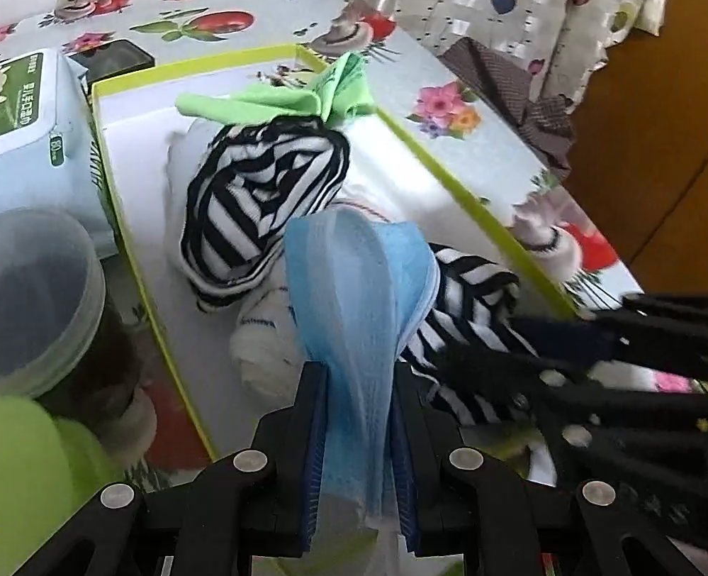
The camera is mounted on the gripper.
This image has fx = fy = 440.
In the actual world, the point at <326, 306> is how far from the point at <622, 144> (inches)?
roughly 35.9 in
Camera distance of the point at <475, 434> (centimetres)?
roughly 16.4 cm
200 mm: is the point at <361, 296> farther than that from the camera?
no
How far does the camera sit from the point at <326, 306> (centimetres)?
roughly 12.1 cm
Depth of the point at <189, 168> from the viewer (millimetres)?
roughly 139 mm
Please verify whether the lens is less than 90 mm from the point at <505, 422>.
no
